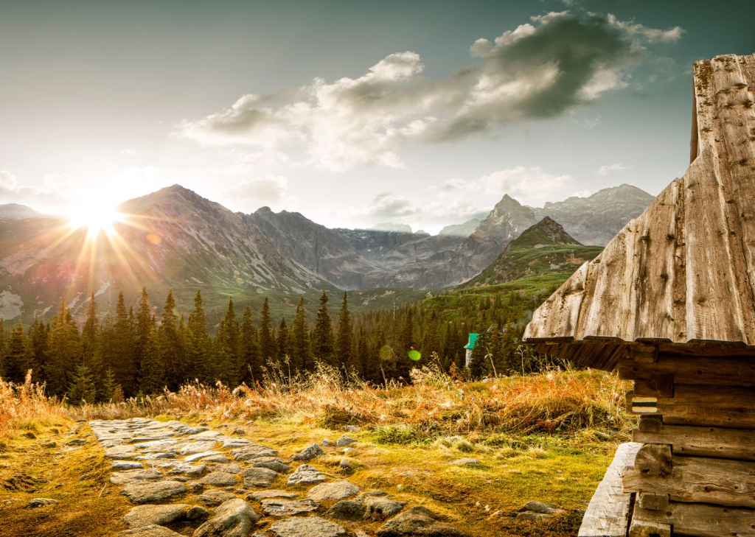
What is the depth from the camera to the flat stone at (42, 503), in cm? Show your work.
Edge pixels: (27, 505), (58, 502)
True size across the line of sight ≈ 31.4 cm
Apparent size = √((58 - 27)² + (505 - 502)²) = 31 px
Focal length ≈ 400 px
Distance = focal length × true size / apparent size = 400 × 31.4 / 31 = 405.2 cm
